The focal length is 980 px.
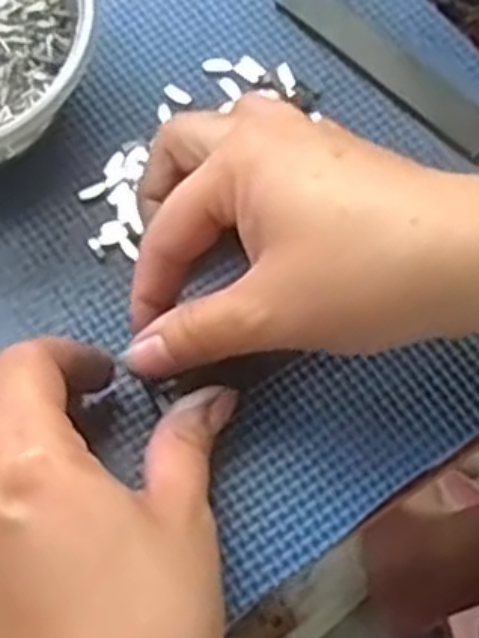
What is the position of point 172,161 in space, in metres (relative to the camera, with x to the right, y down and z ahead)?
(-0.022, -0.052, 0.331)

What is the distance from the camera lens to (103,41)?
385mm

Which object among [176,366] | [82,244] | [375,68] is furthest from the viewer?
[375,68]

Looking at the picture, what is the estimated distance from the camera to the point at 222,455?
1.037 ft

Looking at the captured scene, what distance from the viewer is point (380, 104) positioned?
1.246 feet

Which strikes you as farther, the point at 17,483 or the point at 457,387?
the point at 457,387

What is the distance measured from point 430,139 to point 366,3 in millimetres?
67

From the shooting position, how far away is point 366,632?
41.39 inches

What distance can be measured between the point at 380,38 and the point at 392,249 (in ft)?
0.529

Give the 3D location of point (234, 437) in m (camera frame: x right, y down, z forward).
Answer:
(-0.002, 0.039, 0.318)

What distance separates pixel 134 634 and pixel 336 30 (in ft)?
0.829

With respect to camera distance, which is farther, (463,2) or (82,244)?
(463,2)

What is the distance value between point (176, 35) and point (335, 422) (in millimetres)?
168

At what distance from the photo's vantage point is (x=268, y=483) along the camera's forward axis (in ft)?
1.036

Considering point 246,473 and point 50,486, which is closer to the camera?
point 50,486

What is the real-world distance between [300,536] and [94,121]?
0.560 ft

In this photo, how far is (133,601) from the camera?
24.1cm

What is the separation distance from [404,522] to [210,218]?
1.934 ft

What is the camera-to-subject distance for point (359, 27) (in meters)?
0.394

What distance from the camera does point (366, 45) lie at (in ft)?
1.279

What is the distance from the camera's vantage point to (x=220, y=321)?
29.3cm

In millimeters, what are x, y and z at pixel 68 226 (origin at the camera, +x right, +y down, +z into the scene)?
(-61, -33, 352)

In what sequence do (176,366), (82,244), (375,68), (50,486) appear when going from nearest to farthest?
(50,486), (176,366), (82,244), (375,68)
